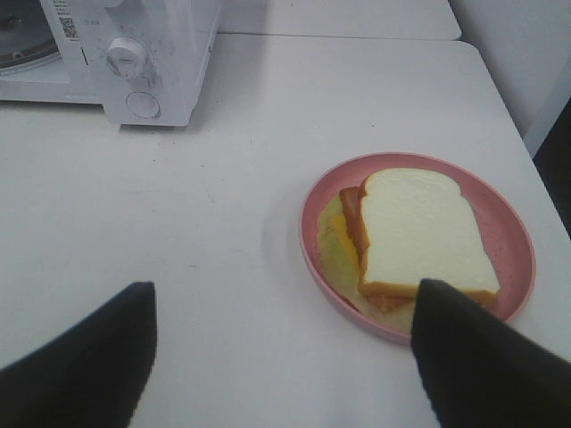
Operator: Current distance from fingertips to the sandwich at pixel (x=420, y=233)? No need to be exact. Tell me briefly.
Robot: About 29cm straight-line.
Operator: What side-to-side motion aligns the claw with the pink plate at pixel (x=510, y=223)? No need to be exact. Tell me briefly.
Robot: Maybe 22cm to the right.
